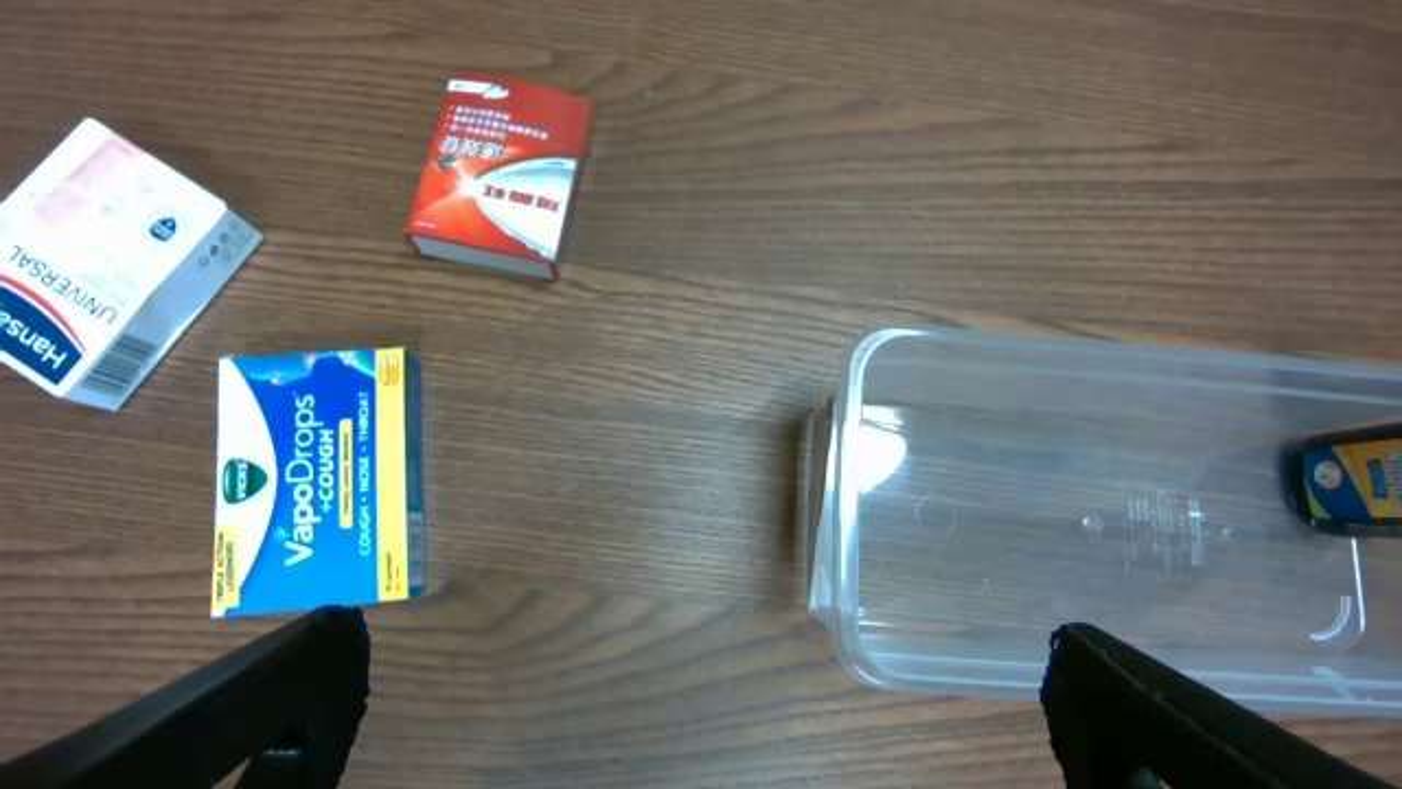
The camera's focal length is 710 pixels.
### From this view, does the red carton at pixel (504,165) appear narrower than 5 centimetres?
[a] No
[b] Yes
a

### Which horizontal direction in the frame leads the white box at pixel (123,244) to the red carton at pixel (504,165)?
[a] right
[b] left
a

